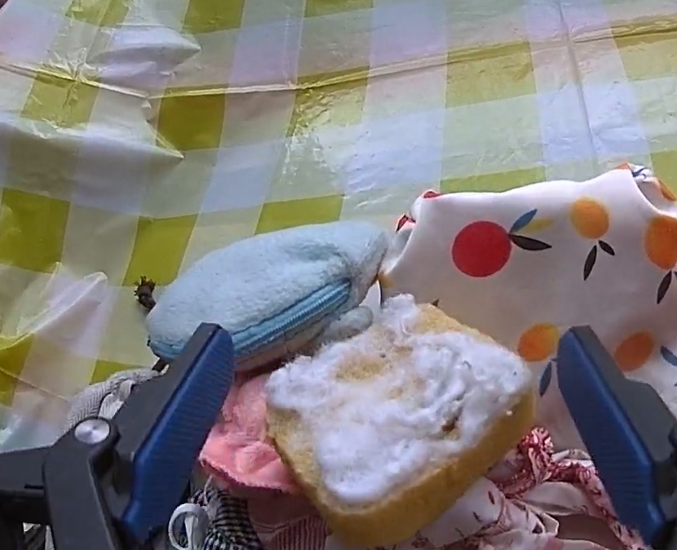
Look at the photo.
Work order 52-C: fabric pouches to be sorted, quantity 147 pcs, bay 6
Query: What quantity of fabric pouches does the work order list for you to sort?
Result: 147 pcs
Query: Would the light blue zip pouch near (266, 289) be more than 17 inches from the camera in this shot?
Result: No.
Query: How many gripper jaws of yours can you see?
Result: You can see two gripper jaws.
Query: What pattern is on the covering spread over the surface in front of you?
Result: Checks
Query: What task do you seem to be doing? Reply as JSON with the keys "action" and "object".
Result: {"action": "reaching to grasp or release", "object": "yellow sponge-like block with white fluff on top"}
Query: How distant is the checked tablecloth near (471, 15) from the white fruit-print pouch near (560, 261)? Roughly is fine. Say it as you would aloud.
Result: Nine inches.
